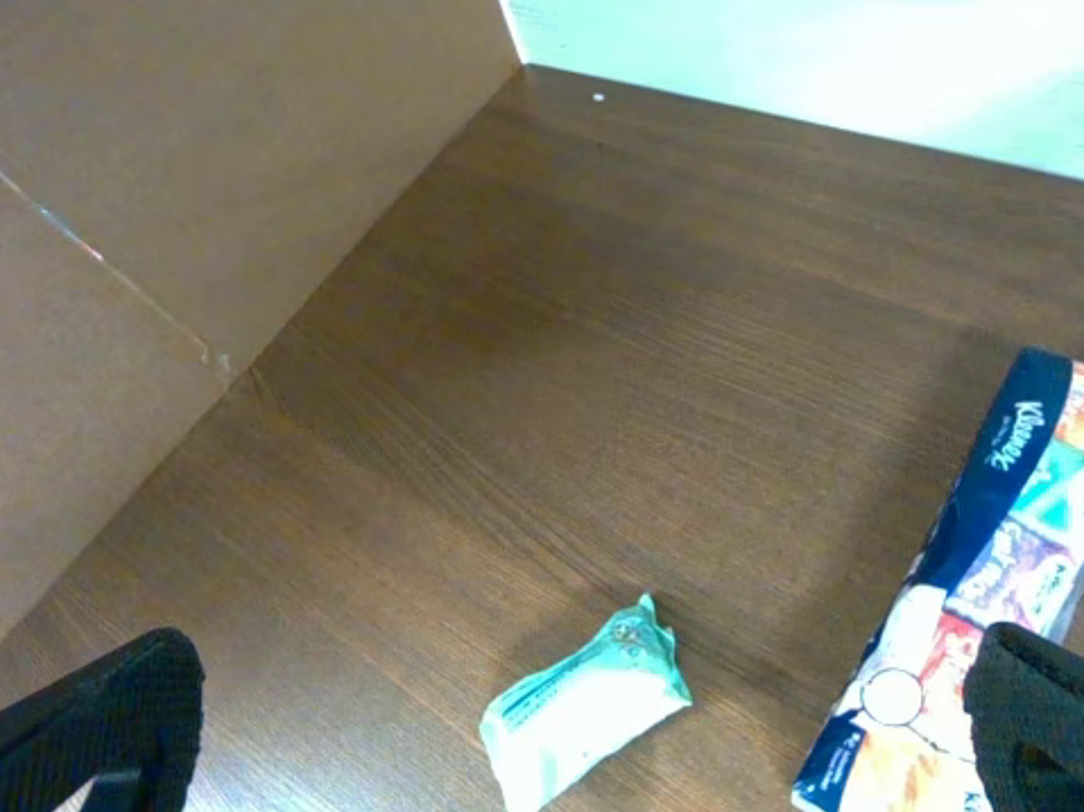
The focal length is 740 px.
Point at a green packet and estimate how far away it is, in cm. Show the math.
Pixel: (578, 709)
Opposite edges: (493, 770), (673, 644)
Apparent span = sqrt((673 - 493)^2 + (770 - 644)^2) = 220 px
Actual span ≈ 11.3 cm
Distance = focal length * actual span / apparent span = 740 * 11.3 / 220 = 38.0 cm
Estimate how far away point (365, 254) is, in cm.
65.4
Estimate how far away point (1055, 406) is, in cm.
37.3
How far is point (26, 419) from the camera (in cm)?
48.3
